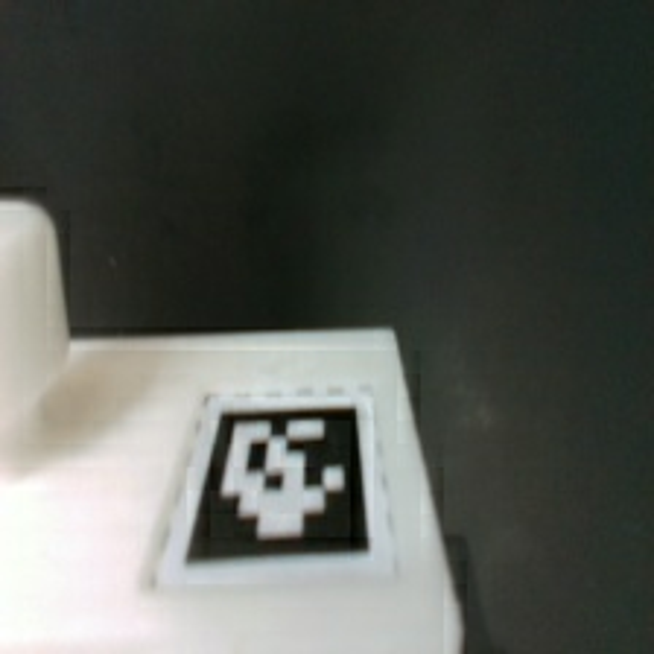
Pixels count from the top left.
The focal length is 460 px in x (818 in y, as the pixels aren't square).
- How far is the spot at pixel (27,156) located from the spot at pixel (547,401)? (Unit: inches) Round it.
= 6
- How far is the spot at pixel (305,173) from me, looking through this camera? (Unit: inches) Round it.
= 5
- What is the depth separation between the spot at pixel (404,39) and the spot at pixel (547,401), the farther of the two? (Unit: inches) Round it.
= 1
